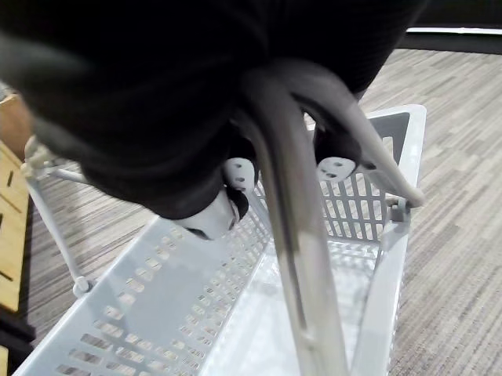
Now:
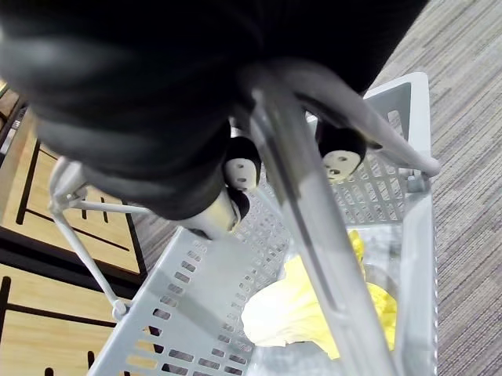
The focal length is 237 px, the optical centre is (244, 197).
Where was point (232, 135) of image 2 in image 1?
moved
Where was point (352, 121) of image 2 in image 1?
on the gripper
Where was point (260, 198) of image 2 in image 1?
hidden
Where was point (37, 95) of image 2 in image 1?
on the gripper
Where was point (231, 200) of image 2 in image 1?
on the gripper
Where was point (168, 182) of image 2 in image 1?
on the gripper
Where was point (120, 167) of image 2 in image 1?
on the gripper
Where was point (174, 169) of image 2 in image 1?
on the gripper
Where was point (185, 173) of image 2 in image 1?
on the gripper
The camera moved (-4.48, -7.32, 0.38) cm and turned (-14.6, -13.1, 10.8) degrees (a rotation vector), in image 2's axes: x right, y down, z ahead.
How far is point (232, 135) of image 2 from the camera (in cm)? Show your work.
Match in image 1: it moved, so can't triangulate
Estimated depth: about 8.9 cm
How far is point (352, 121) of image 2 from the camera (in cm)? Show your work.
Match in image 1: it moves with the camera, so can't triangulate
Estimated depth: about 7.7 cm
